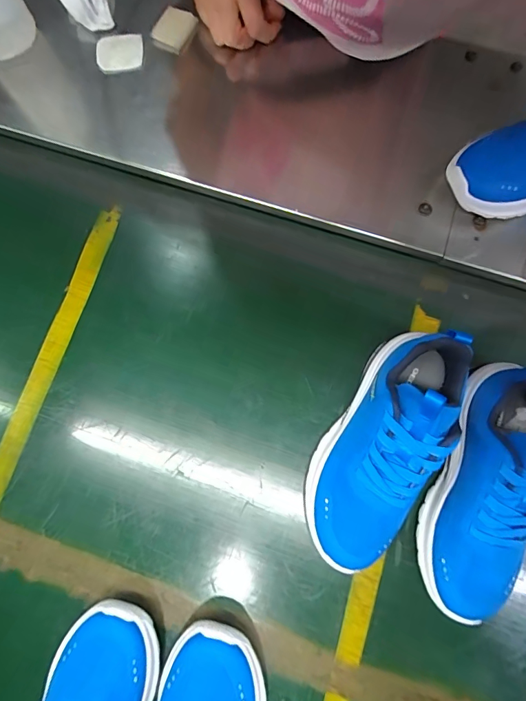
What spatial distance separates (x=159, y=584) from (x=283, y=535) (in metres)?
0.119

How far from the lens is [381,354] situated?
35.9 cm

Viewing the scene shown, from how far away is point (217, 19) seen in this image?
432mm

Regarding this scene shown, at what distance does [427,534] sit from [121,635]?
0.265 metres

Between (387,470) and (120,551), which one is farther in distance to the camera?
(120,551)

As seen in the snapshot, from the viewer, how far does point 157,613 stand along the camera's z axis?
0.348 m

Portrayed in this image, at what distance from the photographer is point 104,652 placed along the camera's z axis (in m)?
0.306

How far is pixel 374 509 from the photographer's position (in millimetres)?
311

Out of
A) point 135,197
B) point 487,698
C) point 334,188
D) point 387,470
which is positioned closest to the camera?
point 387,470

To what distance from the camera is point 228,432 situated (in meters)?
0.376

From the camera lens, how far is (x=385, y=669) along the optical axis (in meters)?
0.336

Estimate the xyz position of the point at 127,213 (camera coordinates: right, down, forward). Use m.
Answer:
(-0.149, -0.151, 0.432)

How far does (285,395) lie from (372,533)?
14.2cm

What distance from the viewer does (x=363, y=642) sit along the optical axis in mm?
340

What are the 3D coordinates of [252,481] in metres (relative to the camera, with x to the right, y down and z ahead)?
(-0.010, 0.123, 0.367)

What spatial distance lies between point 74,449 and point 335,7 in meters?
0.410

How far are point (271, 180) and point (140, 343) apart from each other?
0.974ft

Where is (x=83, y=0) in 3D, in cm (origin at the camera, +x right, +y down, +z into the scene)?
(-20.5, -40.0, 44.8)

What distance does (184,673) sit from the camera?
299 millimetres

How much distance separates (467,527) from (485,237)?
0.900 ft

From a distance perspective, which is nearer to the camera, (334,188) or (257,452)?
(257,452)

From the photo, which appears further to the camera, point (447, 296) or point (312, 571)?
point (447, 296)

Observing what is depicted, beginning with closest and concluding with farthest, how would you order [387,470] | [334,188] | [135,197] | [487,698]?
[387,470] → [487,698] → [135,197] → [334,188]
